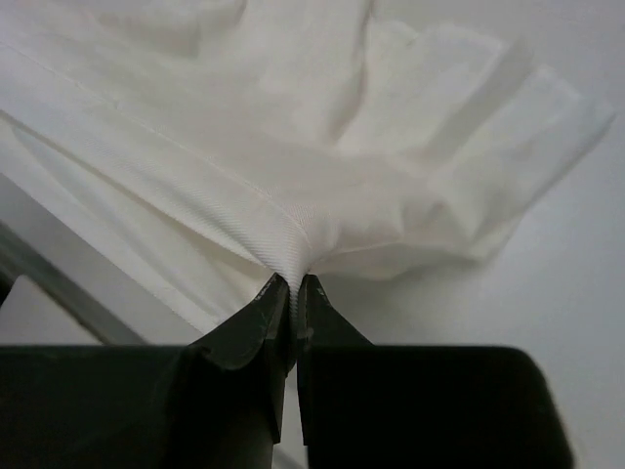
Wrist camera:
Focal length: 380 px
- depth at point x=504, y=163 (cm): 30.0
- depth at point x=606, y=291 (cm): 27.8
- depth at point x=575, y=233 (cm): 29.0
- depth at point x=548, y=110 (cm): 30.3
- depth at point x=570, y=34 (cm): 31.0
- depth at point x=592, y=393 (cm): 27.2
